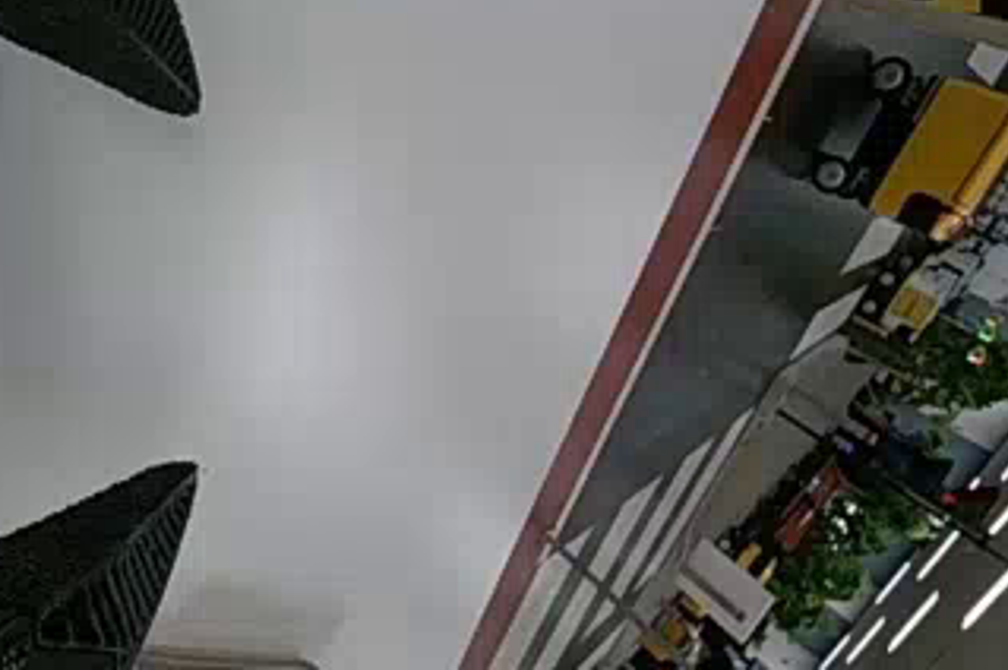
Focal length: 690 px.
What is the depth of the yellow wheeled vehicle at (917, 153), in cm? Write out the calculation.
True span ≈ 68.8 cm
Opposite edges: (889, 216), (950, 80)
Span in pixels = √((950 − 889)² + (216 − 80)²) = 149 px
Depth = focal length × true span ÷ span in pixels = 690 × 68.8 ÷ 149 = 318.6 cm
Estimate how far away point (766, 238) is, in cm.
362.1
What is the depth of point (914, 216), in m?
3.35
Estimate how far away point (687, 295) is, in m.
3.19
